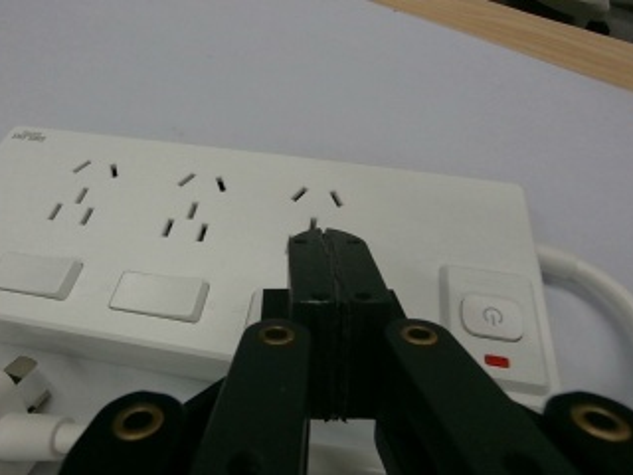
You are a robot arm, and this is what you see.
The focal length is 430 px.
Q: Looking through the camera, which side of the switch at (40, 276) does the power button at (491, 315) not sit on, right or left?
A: Left
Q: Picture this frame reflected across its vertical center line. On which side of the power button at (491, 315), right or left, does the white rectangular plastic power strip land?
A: Right
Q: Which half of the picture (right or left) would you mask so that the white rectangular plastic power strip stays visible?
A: Right
